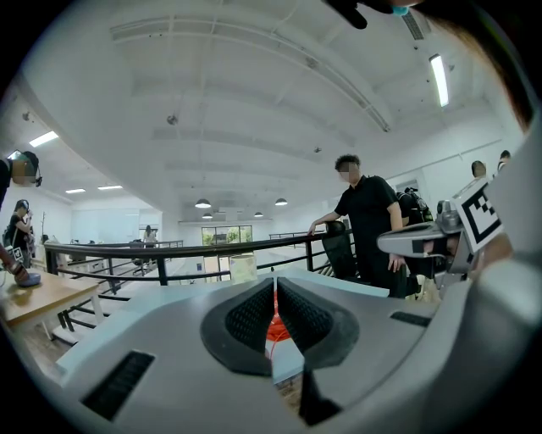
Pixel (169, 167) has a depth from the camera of 3.57 meters.
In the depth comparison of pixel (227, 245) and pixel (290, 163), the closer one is pixel (227, 245).
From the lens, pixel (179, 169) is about 3.79 meters away.
